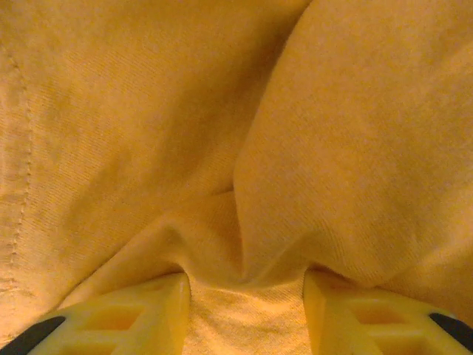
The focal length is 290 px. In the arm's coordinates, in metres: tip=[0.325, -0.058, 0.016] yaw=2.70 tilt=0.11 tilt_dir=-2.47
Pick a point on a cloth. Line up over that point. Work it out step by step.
Cloth: at (148, 111)
Spot straight below the gripper: (244, 287)
Error right in the picture ≈ -0.024 m
Error up in the picture ≈ 0.056 m
Picture right, in the arm's axes = (cos(yaw), sin(yaw)) = (cos(2.70), sin(2.70)) = (-0.904, 0.427)
Picture up, in the arm's axes = (-sin(yaw), cos(yaw)) = (-0.427, -0.904)
Move = error right × picture right + error up × picture up = -0.024 × (-0.904, 0.427) + 0.056 × (-0.427, -0.904) = (-0.002, -0.061) m
Goal = tip + move = (0.325, -0.058) + (-0.002, -0.061) = (0.323, -0.119) m
Distance to move = √((-0.002)² + (-0.061)²) = 0.061 m
Lined up to begin with (within 0.02 m)? 0.061 ≥ 0.02, so no
